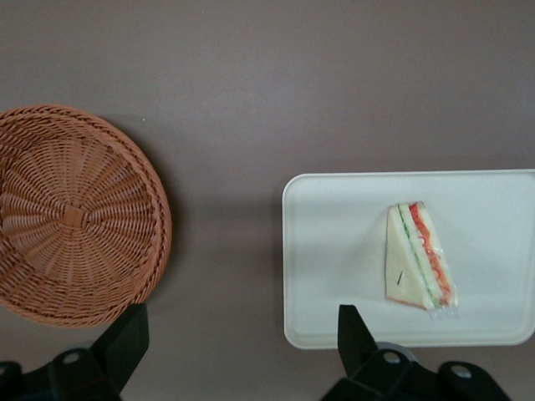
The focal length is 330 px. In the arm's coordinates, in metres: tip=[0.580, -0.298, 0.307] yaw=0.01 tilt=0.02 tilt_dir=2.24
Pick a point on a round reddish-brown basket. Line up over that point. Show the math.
Round reddish-brown basket: pixel (86, 215)
Where the gripper would land: (262, 209)
Error right in the image ≈ -0.244 m
Error up in the image ≈ -0.003 m
Image right, in the arm's axes = (cos(yaw), sin(yaw)) = (cos(0.01), sin(0.01)) = (1.000, 0.010)
Image up, in the arm's axes = (-sin(yaw), cos(yaw)) = (-0.010, 1.000)
Move = error right × image right + error up × image up = -0.244 × (1.000, 0.010) + (-0.003) × (-0.010, 1.000) = (-0.244, -0.005) m
Target = tip + move = (0.580, -0.298) + (-0.244, -0.005) = (0.336, -0.303) m
Distance to move = √((-0.244)² + (-0.005)²) = 0.244 m
Already lined up (within 0.02 m)? 0.244 ≥ 0.02, so no
